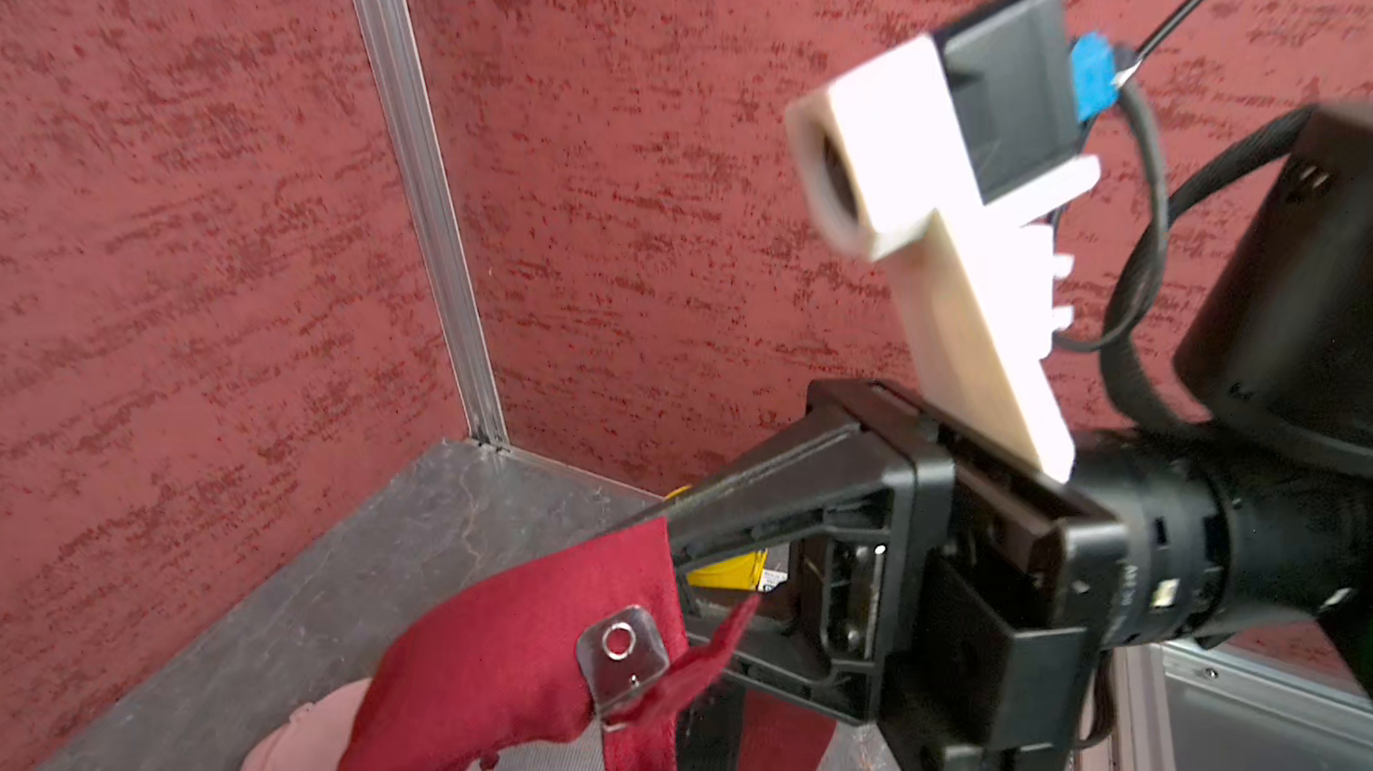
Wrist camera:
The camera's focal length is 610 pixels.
Query: Teleop here, how wide is the silver buckle so I can set the jaws?
Result: 0.017 m
Query: camera to the silver buckle distance pls
1: 0.056 m
2: 0.123 m
3: 0.183 m
4: 0.083 m
Result: 2
